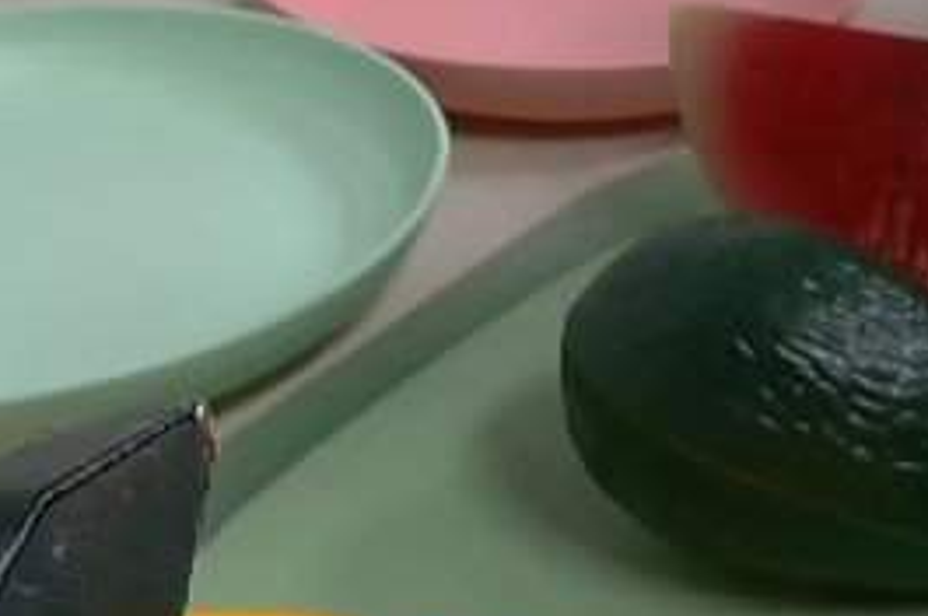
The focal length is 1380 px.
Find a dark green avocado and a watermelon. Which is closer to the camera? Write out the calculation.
Dark green avocado: at (786, 407), depth: about 19.9 cm
Watermelon: at (912, 173), depth: about 27.1 cm
Compare the depths: 19.9 < 27.1
Closer to the camera: dark green avocado
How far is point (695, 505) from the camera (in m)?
0.21
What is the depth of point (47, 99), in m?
0.37
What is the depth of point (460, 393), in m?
0.27
